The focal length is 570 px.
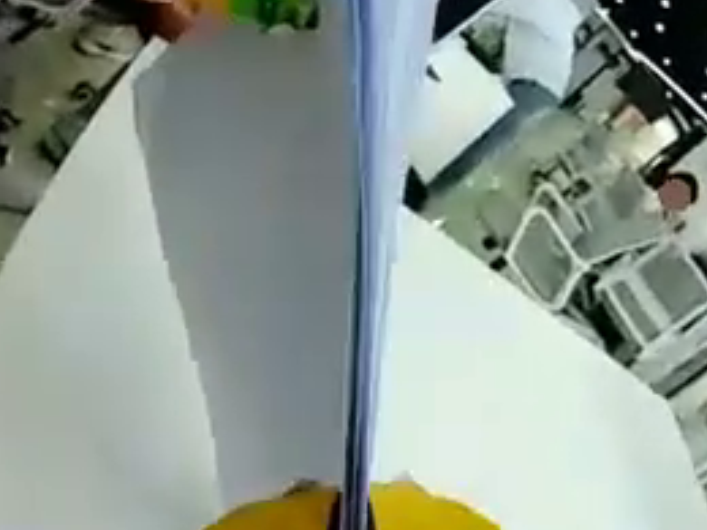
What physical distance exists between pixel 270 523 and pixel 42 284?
0.258m

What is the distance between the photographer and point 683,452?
0.969 meters

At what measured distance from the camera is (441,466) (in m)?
0.445

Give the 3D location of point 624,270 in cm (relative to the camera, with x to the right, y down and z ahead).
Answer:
(142.8, 4.5, 279.0)

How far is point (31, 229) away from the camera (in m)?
0.306

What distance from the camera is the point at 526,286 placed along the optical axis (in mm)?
2059

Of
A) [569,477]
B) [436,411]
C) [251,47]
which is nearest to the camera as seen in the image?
[251,47]

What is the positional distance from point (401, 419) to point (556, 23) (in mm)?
2187

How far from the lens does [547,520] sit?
49.9cm

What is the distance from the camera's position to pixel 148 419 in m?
0.293

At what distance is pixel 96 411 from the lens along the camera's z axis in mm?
273

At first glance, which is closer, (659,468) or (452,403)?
(452,403)

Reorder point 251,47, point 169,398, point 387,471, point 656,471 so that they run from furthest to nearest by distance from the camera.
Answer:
point 656,471
point 387,471
point 169,398
point 251,47

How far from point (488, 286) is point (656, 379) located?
3.339 metres

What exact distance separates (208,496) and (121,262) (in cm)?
15.6

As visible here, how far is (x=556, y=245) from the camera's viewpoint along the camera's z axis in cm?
211.6

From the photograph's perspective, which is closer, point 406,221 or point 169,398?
point 169,398

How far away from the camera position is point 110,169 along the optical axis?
0.386 meters

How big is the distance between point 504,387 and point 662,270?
2.481 metres

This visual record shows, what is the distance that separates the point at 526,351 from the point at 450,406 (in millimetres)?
236

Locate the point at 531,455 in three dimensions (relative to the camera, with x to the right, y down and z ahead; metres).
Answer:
(0.185, 0.201, 0.556)

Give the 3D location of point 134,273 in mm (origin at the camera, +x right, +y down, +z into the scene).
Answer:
(-140, 6, 349)

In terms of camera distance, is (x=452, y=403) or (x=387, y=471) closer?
(x=387, y=471)
